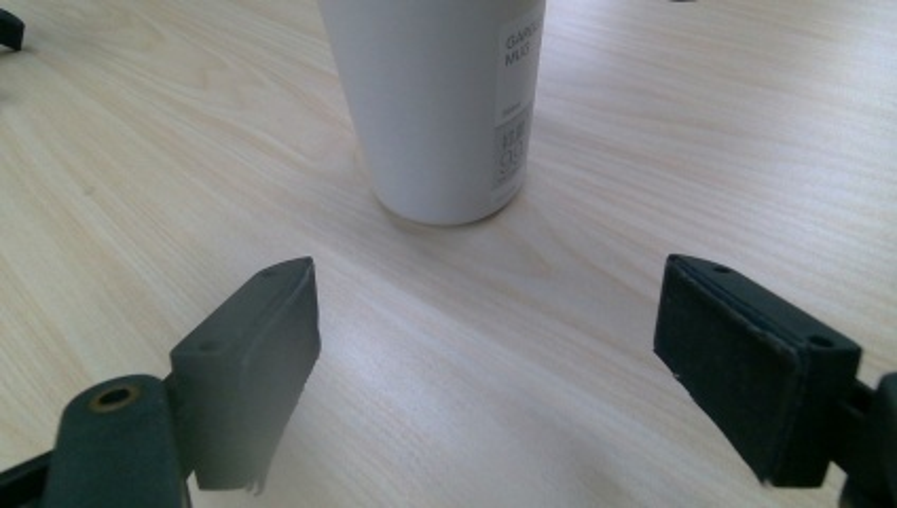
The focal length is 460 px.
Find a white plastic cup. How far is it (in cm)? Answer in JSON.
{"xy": [436, 58], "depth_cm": 13.0}
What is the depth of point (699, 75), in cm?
25.6
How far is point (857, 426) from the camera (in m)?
0.061
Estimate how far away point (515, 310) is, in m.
0.168
